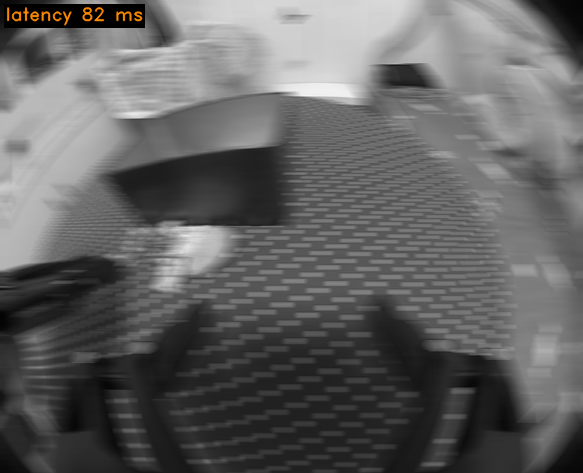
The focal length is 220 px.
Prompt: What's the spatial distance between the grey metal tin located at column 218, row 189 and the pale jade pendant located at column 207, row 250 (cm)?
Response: 4.3 cm

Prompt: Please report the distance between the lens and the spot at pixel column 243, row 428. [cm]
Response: 9.3 cm

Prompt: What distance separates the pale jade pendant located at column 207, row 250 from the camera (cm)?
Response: 15.1 cm

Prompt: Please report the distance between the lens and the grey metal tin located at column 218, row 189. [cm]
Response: 14.0 cm

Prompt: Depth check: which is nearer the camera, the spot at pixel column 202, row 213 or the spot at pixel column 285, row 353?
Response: the spot at pixel column 285, row 353

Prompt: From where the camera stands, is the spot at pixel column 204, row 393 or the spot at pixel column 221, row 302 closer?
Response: the spot at pixel column 204, row 393

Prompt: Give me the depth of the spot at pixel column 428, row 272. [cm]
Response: 13.5 cm

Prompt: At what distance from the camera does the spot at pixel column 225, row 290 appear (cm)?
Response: 14.3 cm

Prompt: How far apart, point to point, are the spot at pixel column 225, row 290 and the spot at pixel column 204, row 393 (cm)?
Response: 7.0 cm

